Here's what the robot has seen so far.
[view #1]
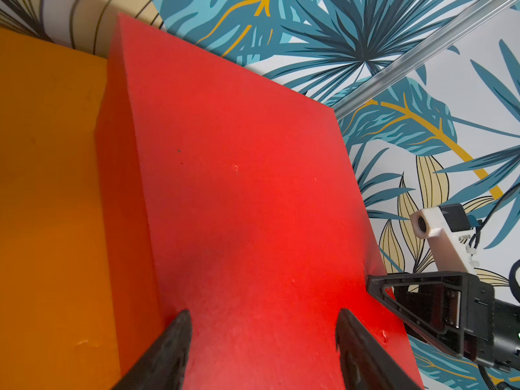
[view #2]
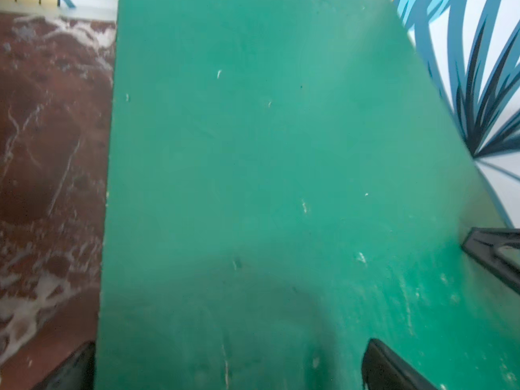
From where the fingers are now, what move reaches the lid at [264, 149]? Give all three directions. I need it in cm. 1.7 centimeters right, 4.8 centimeters up, 7.2 centimeters forward
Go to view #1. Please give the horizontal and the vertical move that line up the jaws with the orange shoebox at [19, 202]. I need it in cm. 17.6 centimeters left, 1.3 centimeters up
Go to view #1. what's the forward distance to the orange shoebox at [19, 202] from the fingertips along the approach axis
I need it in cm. 7.5 centimeters
